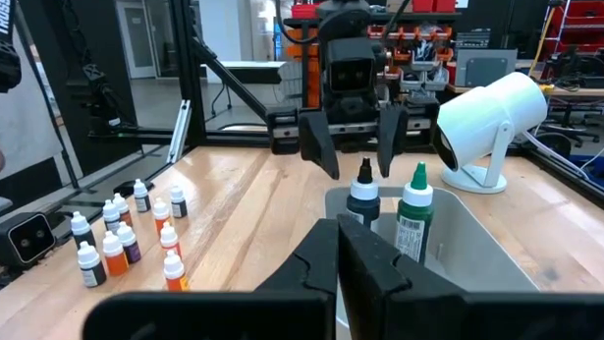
Find the depth of point column 525, row 23.
a. 356.4 cm
b. 205.7 cm
a.

Tell me the distance from the camera to point column 394, row 192.
a. 34.3 cm
b. 67.0 cm
c. 17.6 cm
a.

Give me the depth of the black-capped bottle near column 362, row 199.
a. 31.5 cm
b. 66.1 cm
a.

Compute the norm of the vector from the black-capped bottle near column 362, row 199 to the green-capped bottle near column 415, row 221.
a. 5.4 cm
b. 11.1 cm
a.

The green-capped bottle near column 415, row 221 is how far from the camera?
a. 30.4 cm
b. 17.6 cm
a.

Pick the farther one: point column 234, row 36 or point column 190, row 128.
a. point column 234, row 36
b. point column 190, row 128
a.

Depth of point column 156, row 289 from the viewer?
a. 141.7 cm
b. 32.3 cm
c. 67.7 cm
b.

I'm trying to figure out if point column 211, row 279 or point column 602, row 71 is closer to the camera. Which?
a. point column 211, row 279
b. point column 602, row 71
a.

